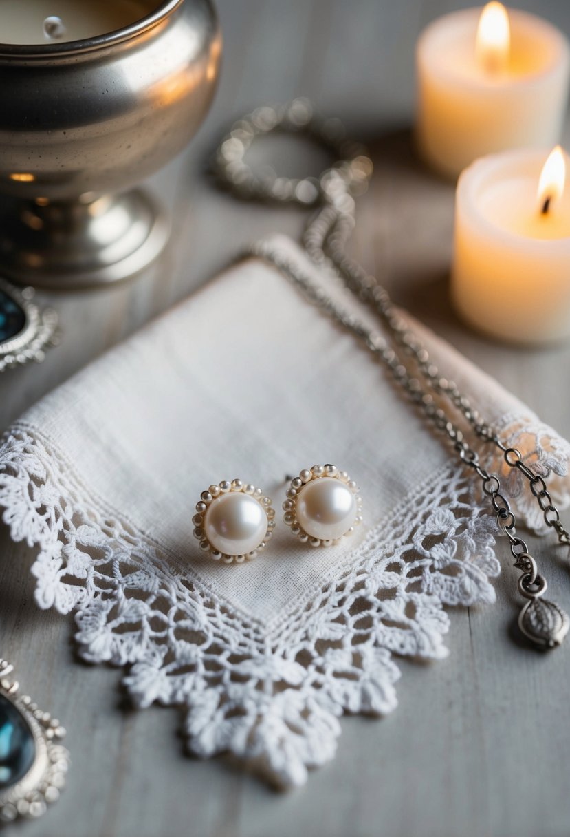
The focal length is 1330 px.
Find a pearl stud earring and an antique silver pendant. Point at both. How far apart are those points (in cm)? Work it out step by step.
Pearl stud earring: pixel (233, 522), depth ≈ 23.1 cm
Antique silver pendant: pixel (541, 615), depth ≈ 22.8 cm
Difference in the image plane ≈ 5.5 cm
Depth difference = 23.1 − 22.8 = 0.3 cm
Total distance = √(difference in the image plane² + depth difference²) = √(5.5² + 0.3²) = 5.5 cm
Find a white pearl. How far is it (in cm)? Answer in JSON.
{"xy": [235, 523], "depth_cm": 23.1}
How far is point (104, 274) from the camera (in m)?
0.291
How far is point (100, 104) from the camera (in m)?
0.246
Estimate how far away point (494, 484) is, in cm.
24.6
